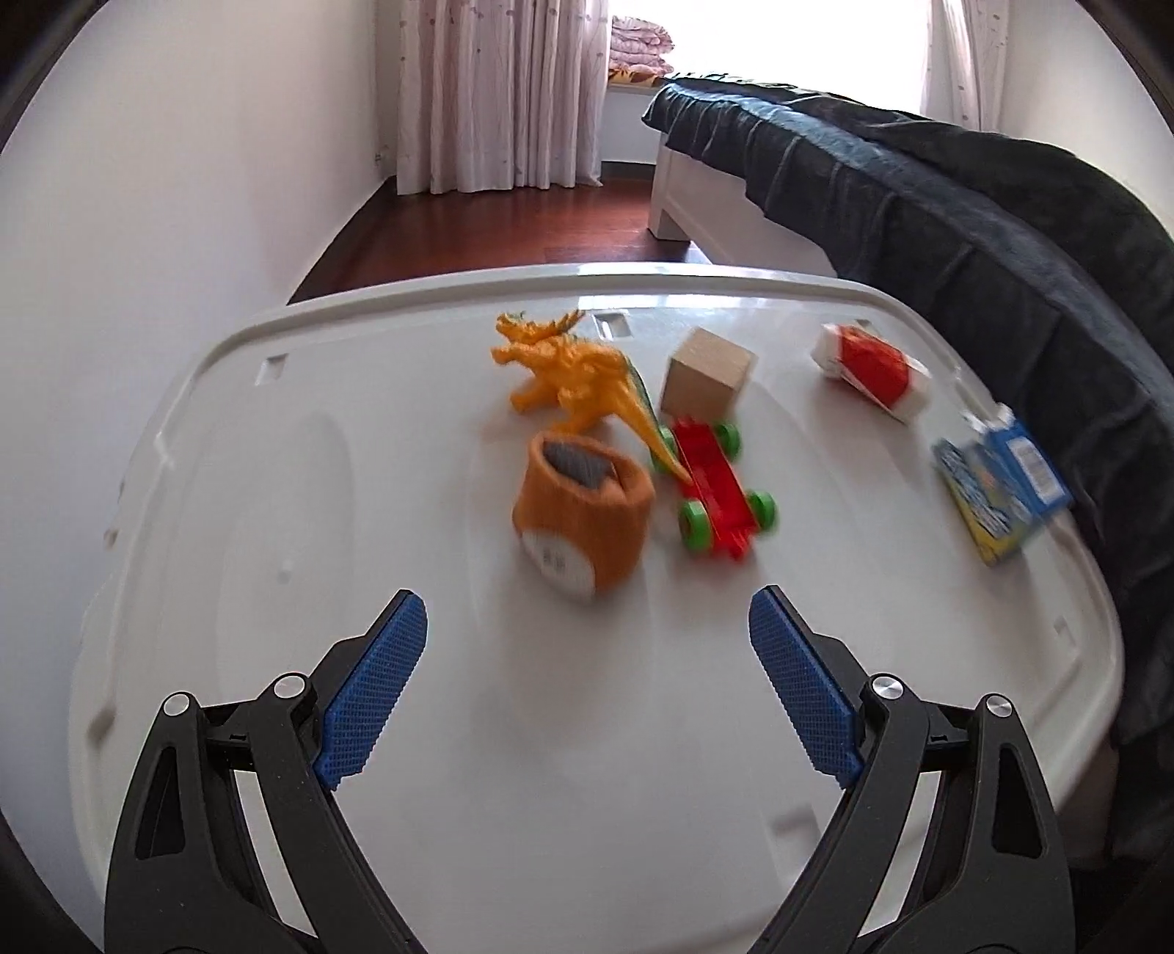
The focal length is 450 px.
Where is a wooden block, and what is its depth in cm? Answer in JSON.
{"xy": [706, 371], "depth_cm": 19.7}
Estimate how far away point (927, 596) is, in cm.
16.7
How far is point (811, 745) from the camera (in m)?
0.068
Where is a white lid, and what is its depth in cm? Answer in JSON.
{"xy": [293, 514], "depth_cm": 17.2}
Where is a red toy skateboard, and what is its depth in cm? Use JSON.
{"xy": [715, 488], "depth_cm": 17.9}
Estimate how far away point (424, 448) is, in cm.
20.2
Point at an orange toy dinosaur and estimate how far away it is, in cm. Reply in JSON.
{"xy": [572, 371], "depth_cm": 19.1}
